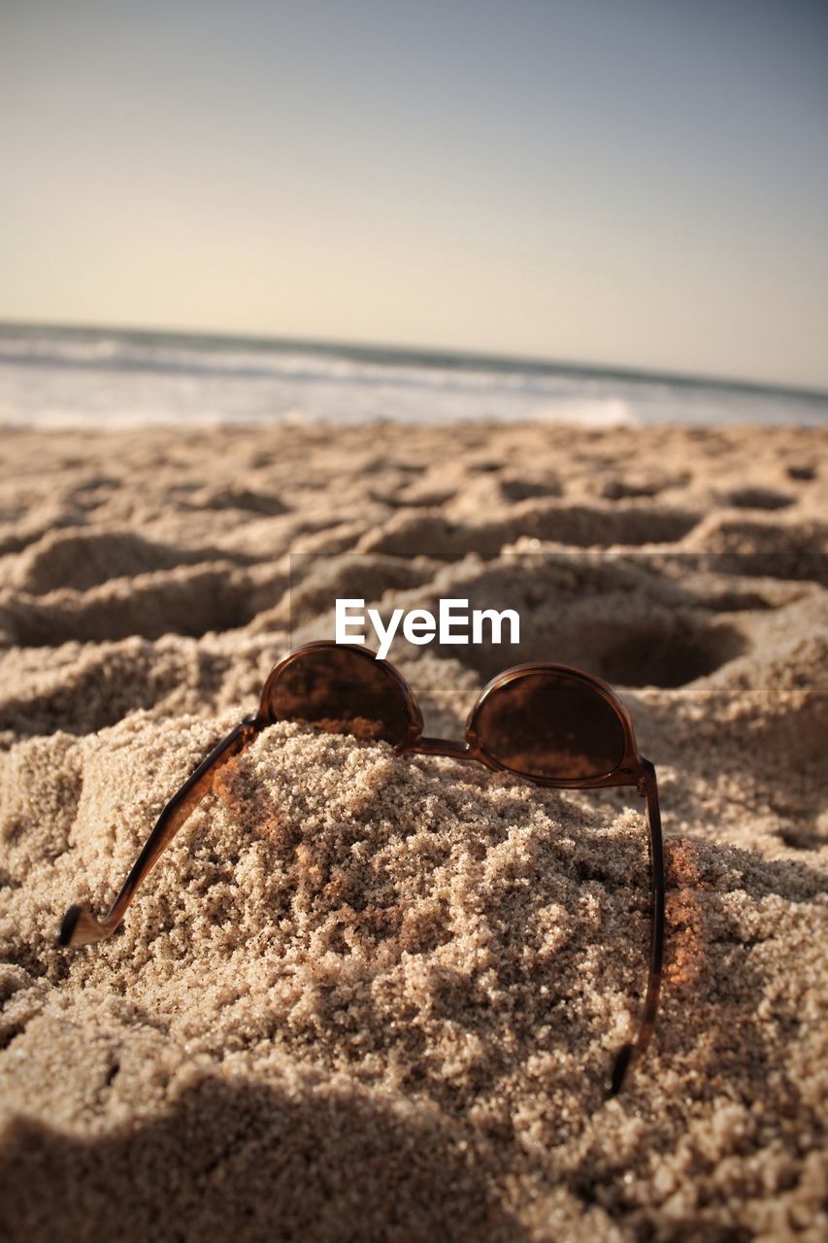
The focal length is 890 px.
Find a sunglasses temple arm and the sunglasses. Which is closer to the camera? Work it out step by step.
Sunglasses temple arm: at (655, 935), depth: about 24.3 cm
Sunglasses: at (501, 736), depth: about 30.9 cm
Depths: 24.3 < 30.9
Closer: sunglasses temple arm
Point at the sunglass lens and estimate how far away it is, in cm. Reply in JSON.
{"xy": [551, 727], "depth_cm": 30.4}
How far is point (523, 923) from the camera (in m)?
0.260
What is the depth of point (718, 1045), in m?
0.227
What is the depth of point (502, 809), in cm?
29.7
